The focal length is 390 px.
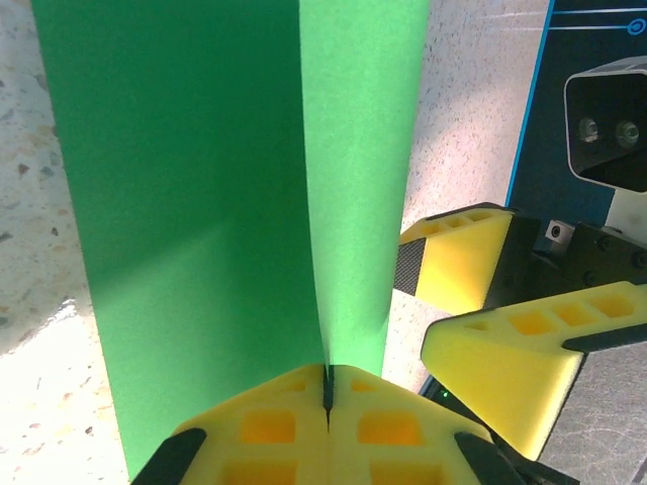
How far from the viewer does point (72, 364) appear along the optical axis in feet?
0.311

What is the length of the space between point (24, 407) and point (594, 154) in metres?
0.201

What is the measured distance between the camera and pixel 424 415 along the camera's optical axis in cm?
6.7

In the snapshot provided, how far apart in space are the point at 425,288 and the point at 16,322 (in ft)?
0.496

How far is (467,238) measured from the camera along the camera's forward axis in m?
0.178

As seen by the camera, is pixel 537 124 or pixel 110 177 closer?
pixel 110 177

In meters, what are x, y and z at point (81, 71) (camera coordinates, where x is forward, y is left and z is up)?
(0.078, 0.049, 0.034)

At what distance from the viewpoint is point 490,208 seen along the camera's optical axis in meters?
0.189

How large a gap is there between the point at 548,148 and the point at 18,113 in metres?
0.640

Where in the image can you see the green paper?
(254, 182)

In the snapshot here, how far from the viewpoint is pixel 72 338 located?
0.305 ft

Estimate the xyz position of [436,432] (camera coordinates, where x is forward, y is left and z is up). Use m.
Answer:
(0.062, -0.018, -0.030)

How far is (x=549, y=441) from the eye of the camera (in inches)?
4.15

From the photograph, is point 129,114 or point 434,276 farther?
point 434,276

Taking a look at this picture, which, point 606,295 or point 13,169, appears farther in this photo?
point 606,295

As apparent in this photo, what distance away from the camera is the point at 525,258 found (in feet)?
0.609

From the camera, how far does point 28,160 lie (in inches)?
3.01

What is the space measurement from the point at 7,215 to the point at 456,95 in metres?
0.266
